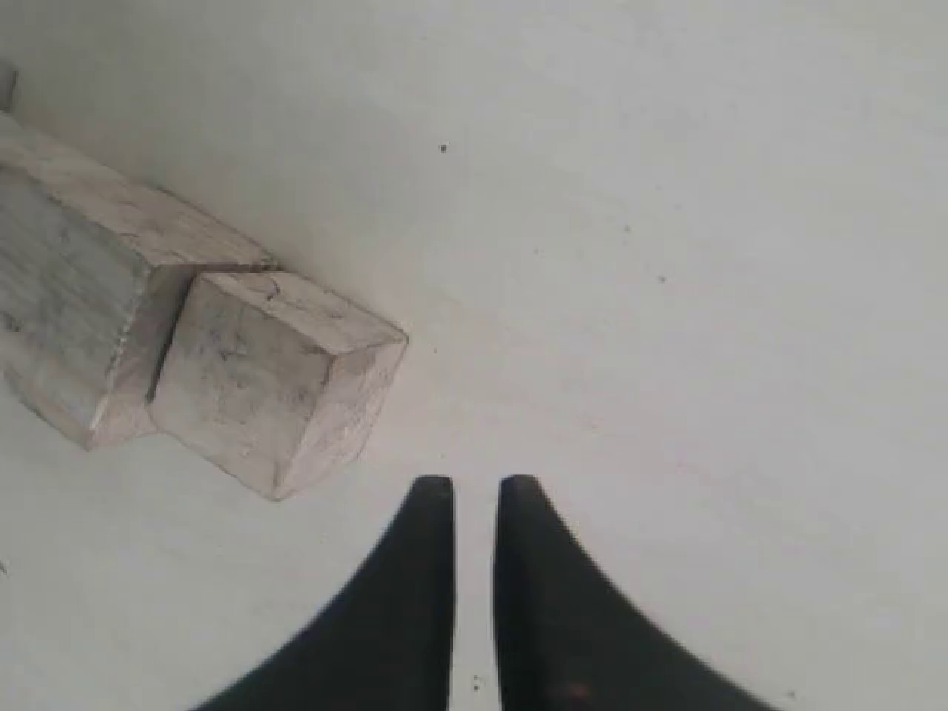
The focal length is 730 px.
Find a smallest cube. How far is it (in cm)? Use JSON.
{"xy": [274, 379], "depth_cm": 16.2}
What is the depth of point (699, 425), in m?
0.171
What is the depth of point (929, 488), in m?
0.155
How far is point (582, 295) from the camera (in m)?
0.178
